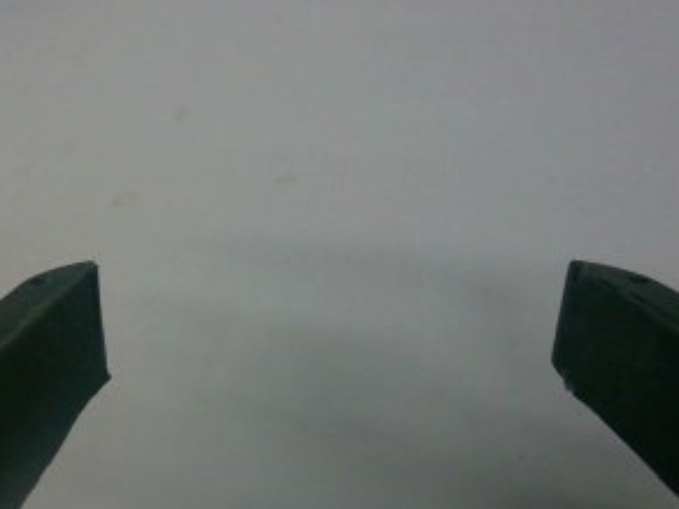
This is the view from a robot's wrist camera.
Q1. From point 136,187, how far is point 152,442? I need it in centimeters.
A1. 9.1 centimeters

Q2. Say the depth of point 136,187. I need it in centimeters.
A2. 17.4 centimeters

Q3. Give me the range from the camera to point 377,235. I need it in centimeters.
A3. 15.1 centimeters

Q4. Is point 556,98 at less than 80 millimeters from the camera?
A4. no

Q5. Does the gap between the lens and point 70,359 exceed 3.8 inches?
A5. no

